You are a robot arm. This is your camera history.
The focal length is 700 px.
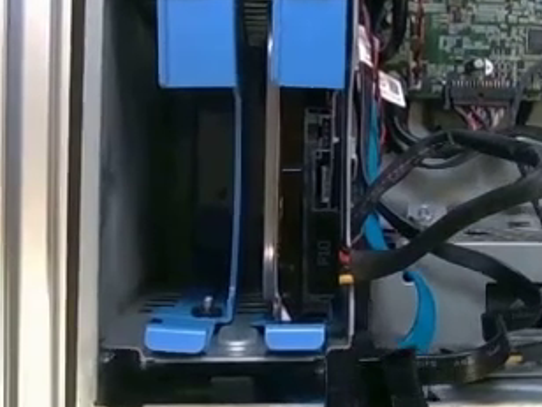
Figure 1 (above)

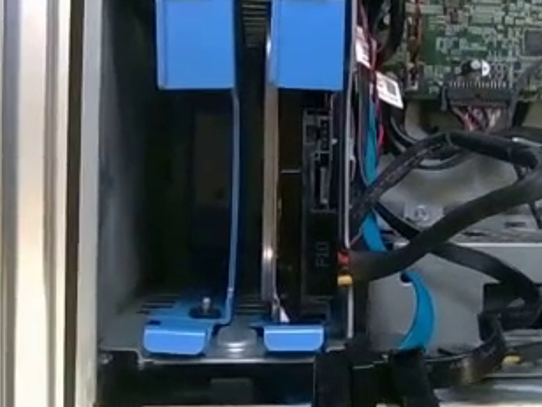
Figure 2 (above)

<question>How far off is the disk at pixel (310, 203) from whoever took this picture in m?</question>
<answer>The camera is 0.199 meters from the disk at pixel (310, 203).</answer>
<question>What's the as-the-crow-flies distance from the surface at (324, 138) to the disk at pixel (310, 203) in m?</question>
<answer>0.019 meters or so.</answer>
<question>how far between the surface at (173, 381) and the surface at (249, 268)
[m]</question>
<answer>Around 0.054 meters.</answer>
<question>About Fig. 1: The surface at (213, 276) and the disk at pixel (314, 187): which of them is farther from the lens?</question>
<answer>The surface at (213, 276), by depth.</answer>
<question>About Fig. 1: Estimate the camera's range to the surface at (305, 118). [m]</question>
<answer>Depth: 0.198 meters.</answer>
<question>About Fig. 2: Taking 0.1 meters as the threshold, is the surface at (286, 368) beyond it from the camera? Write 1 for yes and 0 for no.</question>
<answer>1</answer>
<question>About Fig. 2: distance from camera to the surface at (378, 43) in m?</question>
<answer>Maybe 0.283 meters.</answer>
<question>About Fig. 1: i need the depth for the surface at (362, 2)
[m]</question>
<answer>I'd estimate 0.278 meters.</answer>
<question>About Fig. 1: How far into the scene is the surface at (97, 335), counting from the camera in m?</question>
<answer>0.182 meters from the camera.</answer>
